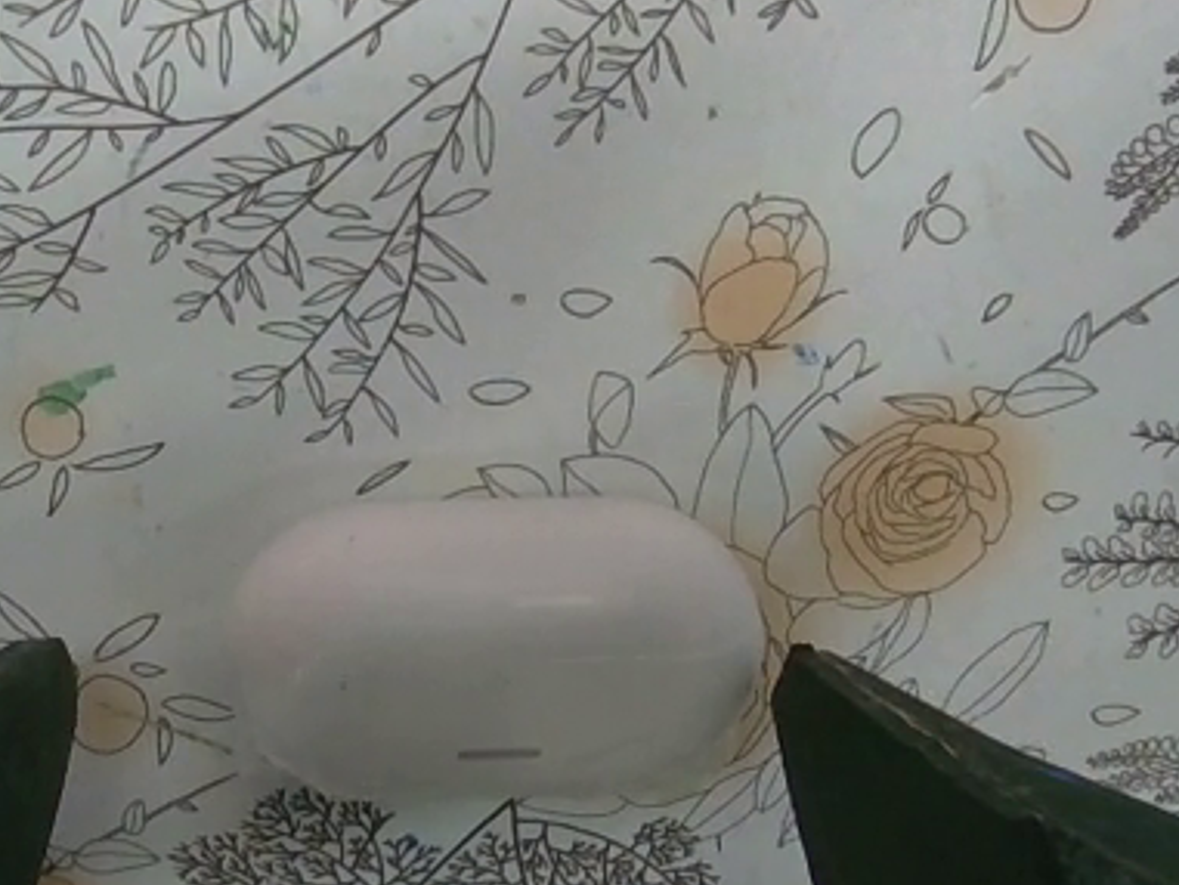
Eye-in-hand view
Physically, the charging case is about 7 cm in length.
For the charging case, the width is 4 cm.
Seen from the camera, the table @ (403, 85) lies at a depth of 14 cm.
